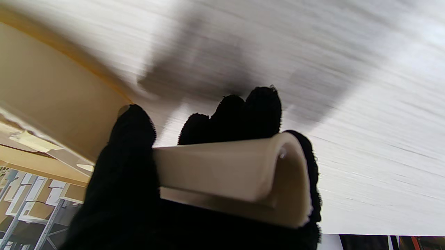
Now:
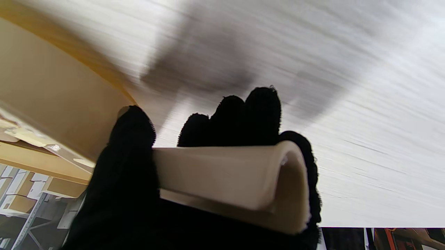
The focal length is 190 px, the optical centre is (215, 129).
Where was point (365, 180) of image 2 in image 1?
[407, 188]
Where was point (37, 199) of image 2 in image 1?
[55, 205]
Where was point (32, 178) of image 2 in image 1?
[50, 185]
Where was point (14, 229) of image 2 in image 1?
[33, 235]
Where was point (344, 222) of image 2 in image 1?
[371, 230]
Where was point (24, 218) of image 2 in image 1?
[43, 224]
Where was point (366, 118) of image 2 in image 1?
[423, 120]
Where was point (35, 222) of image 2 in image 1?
[54, 228]
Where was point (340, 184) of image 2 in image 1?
[376, 192]
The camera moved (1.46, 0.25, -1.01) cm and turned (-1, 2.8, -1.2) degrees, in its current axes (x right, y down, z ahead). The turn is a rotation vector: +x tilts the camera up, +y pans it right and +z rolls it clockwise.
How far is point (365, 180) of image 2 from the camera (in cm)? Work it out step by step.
Match in image 1: (407, 188)
Lens distortion: small
Without the rotation = (407, 188) rotated by (1, -2.8, 1.2) degrees = (387, 185)
Shift in x = 387 - 365 = 22 px
Pixels from centre = 387 - 215 = 172 px
Depth = (focal length * move right - pixels from centre * move ahead) / shift = (190 * 1.46 - 172 * (-1.01)) / 22 = (277.4 - (-173.72)) / 22 = 451.12 / 22 = 20.5 cm
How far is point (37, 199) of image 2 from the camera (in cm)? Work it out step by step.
Match in image 1: (55, 205)
Lens distortion: small
Without the rotation = (55, 205) rotated by (1, -2.8, 1.2) degrees = (38, 201)
Shift in y = 201 - 199 = 2 px, too small to triangulate
Depth by eye ≈ 63.5 cm
